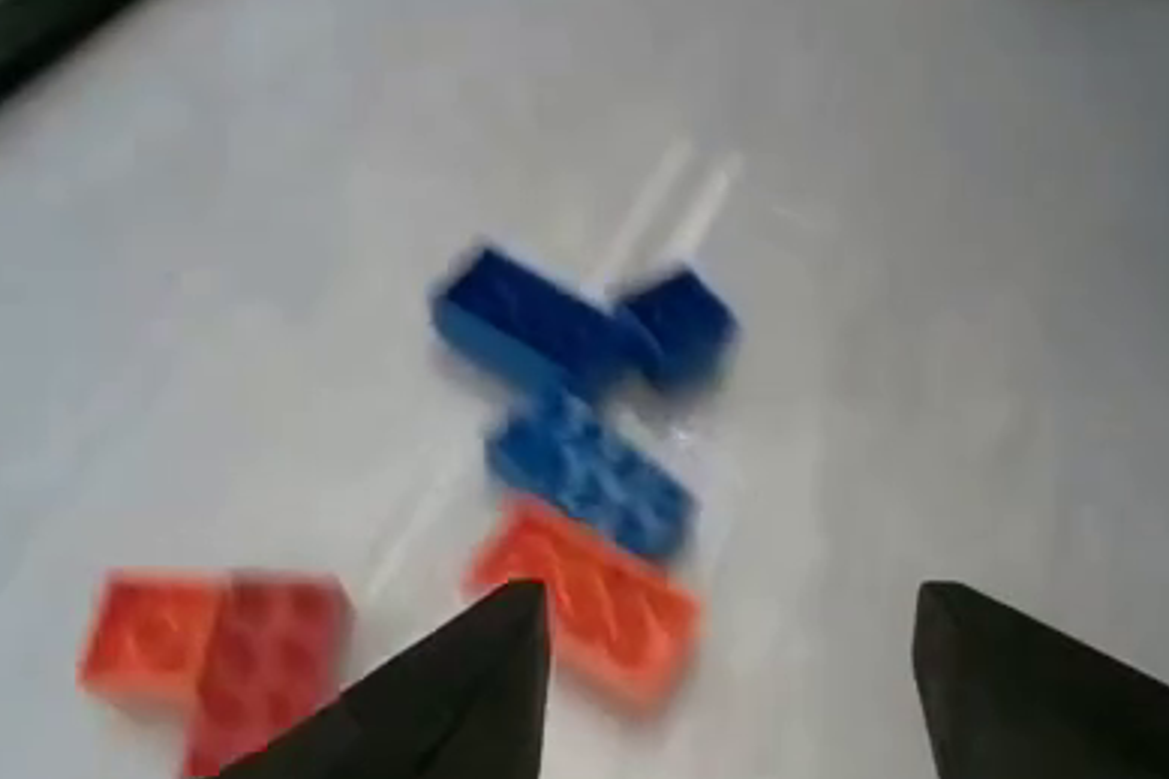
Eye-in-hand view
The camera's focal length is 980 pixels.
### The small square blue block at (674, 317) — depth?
roughly 33.1 centimetres

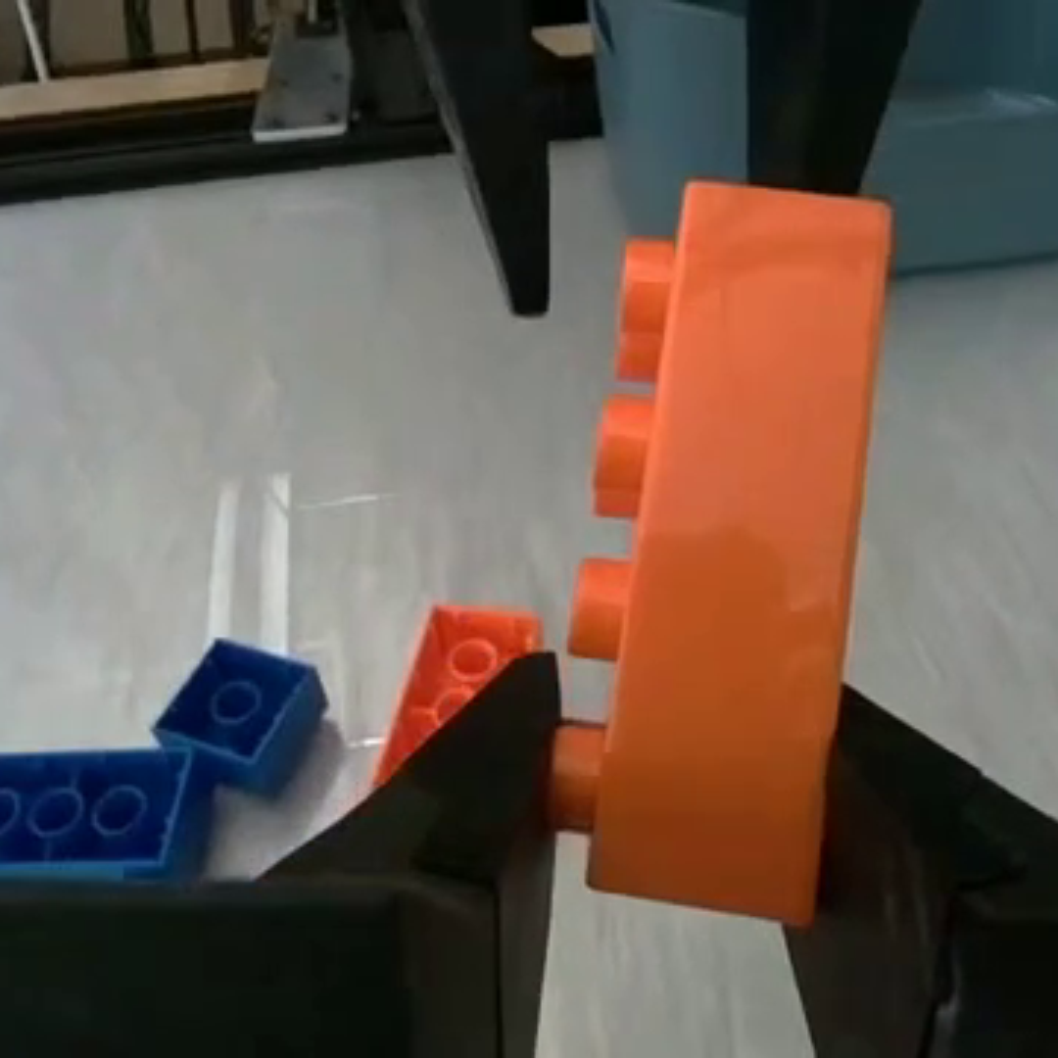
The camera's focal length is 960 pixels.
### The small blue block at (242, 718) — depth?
roughly 24.5 centimetres

